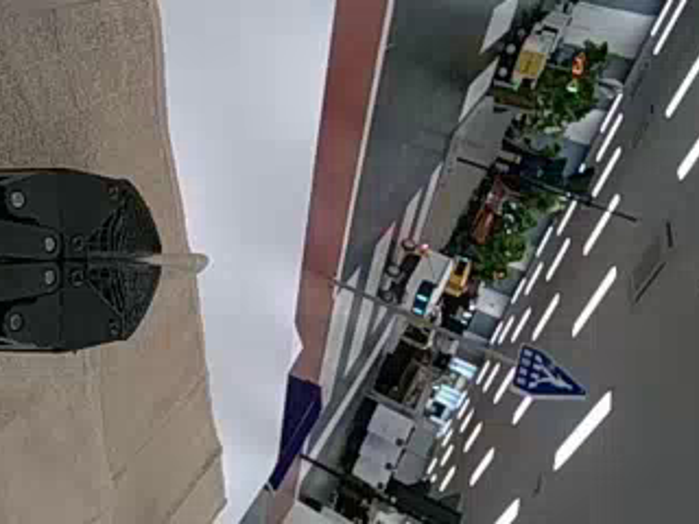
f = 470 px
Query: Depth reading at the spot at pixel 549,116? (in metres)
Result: 8.36m
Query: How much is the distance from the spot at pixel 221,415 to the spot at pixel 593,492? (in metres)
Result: 5.05m
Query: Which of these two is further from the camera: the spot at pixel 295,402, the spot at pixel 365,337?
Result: the spot at pixel 365,337
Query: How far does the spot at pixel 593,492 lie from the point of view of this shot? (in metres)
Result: 4.58m
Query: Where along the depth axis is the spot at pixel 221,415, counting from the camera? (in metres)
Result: 0.63m
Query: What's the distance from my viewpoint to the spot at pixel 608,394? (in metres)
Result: 5.09m
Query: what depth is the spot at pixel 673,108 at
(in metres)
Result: 7.22m
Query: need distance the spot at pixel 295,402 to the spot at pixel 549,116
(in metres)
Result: 7.70m
